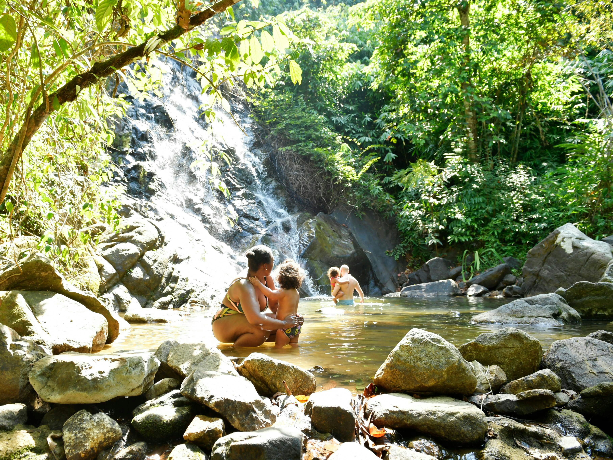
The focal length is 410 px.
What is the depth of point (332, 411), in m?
2.404
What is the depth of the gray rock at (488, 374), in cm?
299.6
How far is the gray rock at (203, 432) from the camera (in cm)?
223.8
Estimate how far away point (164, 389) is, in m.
2.770
